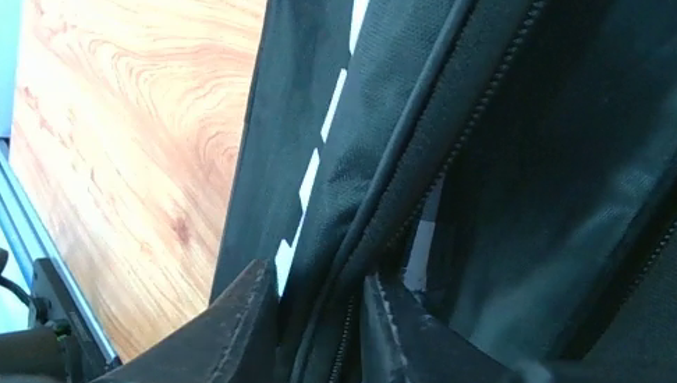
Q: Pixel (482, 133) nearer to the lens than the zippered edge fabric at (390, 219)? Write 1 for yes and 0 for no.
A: 0
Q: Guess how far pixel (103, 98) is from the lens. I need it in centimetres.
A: Maybe 37.6 cm.
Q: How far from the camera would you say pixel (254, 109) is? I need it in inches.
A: Pixel (254, 109) sits about 9.7 in away.
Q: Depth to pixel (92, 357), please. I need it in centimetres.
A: Somewhere near 38.4 cm.
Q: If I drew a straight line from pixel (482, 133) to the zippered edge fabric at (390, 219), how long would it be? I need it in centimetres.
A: It's about 5.3 cm.
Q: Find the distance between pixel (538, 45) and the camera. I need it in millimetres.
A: It's roughly 145 mm from the lens.
